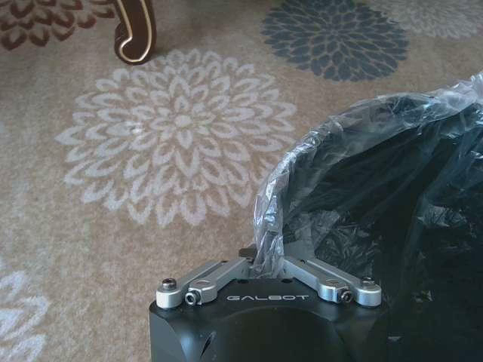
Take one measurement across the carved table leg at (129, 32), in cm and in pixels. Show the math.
True size ≈ 8.7 cm
Edges: (115, 32), (155, 32)
Size in the image = 155 - 115 = 40 px
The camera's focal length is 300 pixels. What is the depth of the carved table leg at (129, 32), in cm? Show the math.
Distance = focal length · true size / size in the image = 300 · 8.7 / 40 = 65.2 cm
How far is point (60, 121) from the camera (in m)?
0.565
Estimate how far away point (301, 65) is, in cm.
68.7
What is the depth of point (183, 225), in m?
0.468
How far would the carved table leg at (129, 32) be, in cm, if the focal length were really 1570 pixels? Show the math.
Distance = focal length · true size / size in the image = 1570 · 8.7 / 40 = 341.5 cm
